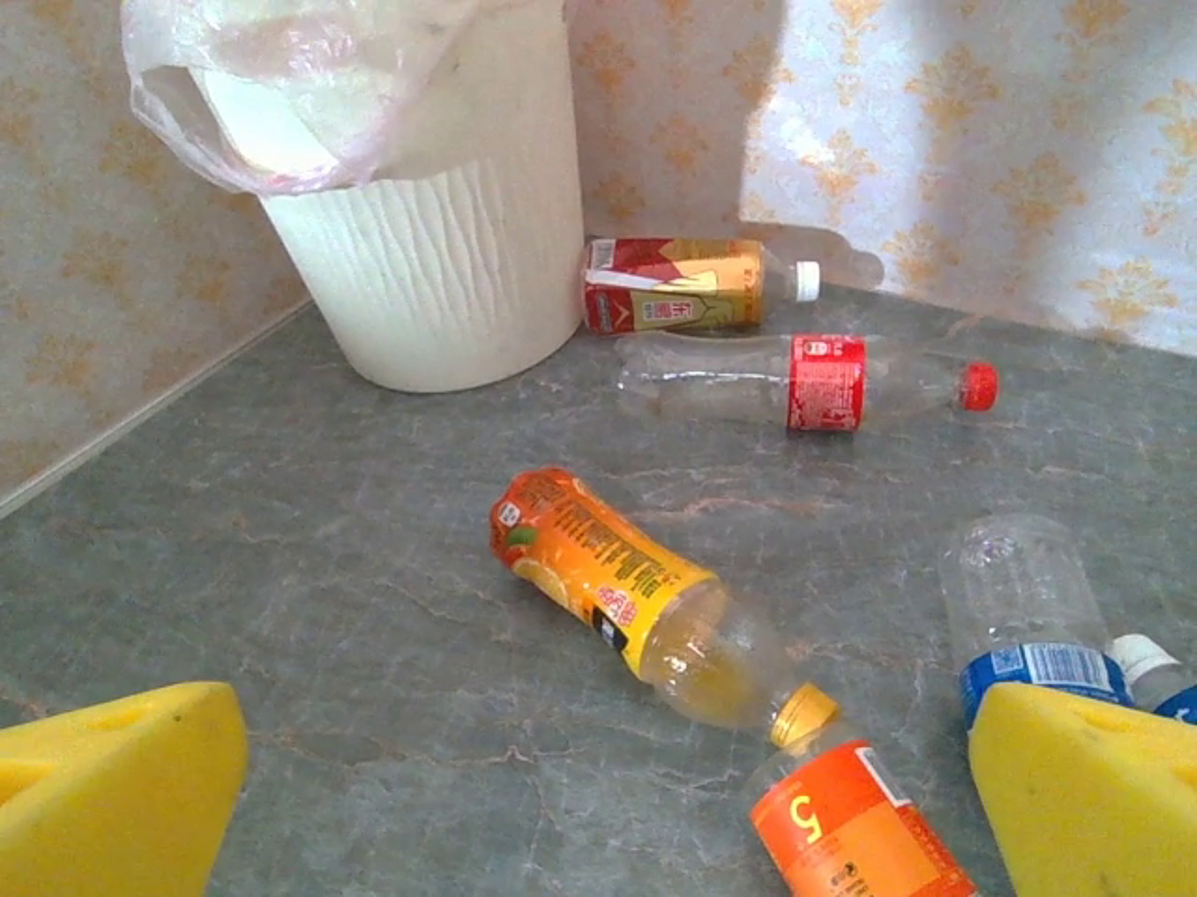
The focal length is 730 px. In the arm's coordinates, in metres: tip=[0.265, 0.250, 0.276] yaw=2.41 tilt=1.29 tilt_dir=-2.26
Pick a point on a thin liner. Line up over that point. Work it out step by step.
Thin liner: at (281, 96)
Going straight down, the gripper lands: below the image
Offset right in the image: about -0.185 m
Offset up in the image: about 0.383 m
Image right, in the arm's axes = (cos(yaw), sin(yaw)) = (cos(2.41), sin(2.41)) = (-0.744, 0.668)
Image up, in the arm's axes = (-sin(yaw), cos(yaw)) = (-0.668, -0.744)
Move = offset right * image right + offset up * image up = -0.185 * (-0.744, 0.668) + 0.383 * (-0.668, -0.744) = (-0.118, -0.409) m
New position = tip + move = (0.265, 0.250) + (-0.118, -0.409) = (0.147, -0.159) m
Distance to move = sqrt((-0.118)^2 + (-0.409)^2) = 0.426 m
Lined up before the move (within 0.02 m)? 0.426 >= 0.02, so no
